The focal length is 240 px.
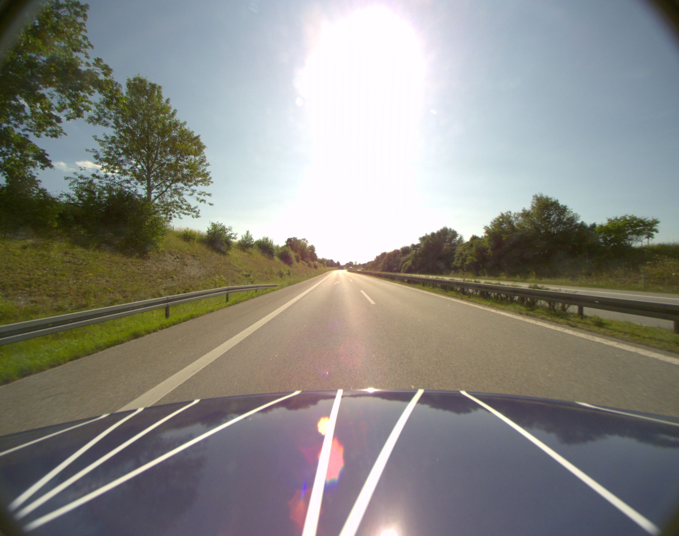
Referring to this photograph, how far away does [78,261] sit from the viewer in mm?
10540

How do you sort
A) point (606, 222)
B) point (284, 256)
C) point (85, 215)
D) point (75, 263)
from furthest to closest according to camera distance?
point (284, 256) > point (606, 222) > point (85, 215) > point (75, 263)

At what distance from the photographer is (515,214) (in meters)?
35.1

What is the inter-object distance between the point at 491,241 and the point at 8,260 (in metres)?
45.5

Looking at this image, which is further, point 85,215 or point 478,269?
point 478,269

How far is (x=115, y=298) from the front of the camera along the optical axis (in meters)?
9.81

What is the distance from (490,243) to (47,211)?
148 feet

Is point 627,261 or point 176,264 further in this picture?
point 627,261

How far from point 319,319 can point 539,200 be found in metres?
37.0

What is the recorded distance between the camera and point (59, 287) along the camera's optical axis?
28.2ft

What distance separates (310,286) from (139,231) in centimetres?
1244

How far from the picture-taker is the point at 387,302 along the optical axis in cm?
1121

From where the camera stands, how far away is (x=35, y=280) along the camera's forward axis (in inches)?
324

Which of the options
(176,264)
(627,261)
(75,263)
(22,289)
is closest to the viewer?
(22,289)

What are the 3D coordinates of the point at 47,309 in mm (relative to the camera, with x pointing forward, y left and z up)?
(7413, 9136, -1214)

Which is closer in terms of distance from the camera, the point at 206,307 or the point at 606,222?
the point at 206,307

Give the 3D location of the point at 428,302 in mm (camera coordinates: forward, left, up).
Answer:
(11047, -4047, -1470)

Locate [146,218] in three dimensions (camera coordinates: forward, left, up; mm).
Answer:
(14869, 12131, 3276)

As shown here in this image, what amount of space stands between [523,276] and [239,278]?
33.0 meters

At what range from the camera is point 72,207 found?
13.4m

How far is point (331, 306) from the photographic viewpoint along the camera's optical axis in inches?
407

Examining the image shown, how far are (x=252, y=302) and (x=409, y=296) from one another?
8.31m

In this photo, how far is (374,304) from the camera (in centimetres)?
1084
